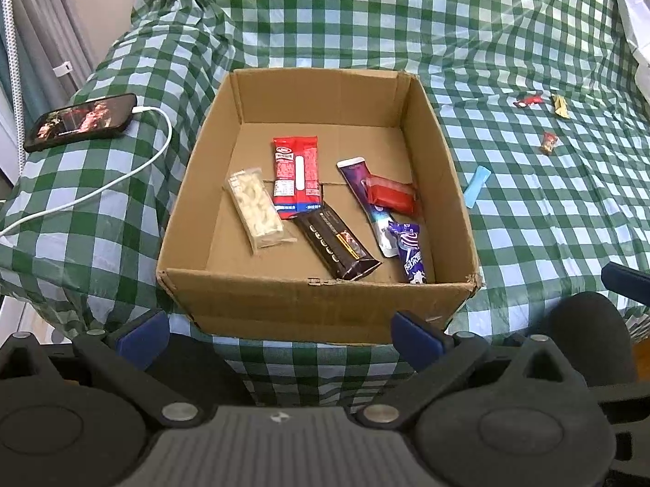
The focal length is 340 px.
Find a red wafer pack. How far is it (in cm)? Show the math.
Location: (296, 153)
Edge pixels: (275, 178), (317, 175)
Size in the image = √((317 - 275)² + (178 - 175)²) = 42 px
Actual size ≈ 5.5 cm
Depth = focal length · actual size / size in the image = 340 · 5.5 / 42 = 44.5 cm
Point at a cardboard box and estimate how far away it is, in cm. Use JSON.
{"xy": [278, 292], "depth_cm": 27.3}
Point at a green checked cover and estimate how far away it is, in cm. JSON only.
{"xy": [497, 14], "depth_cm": 54.8}
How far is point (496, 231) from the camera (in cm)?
40.2
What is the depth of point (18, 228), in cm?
26.4
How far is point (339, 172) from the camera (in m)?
0.459
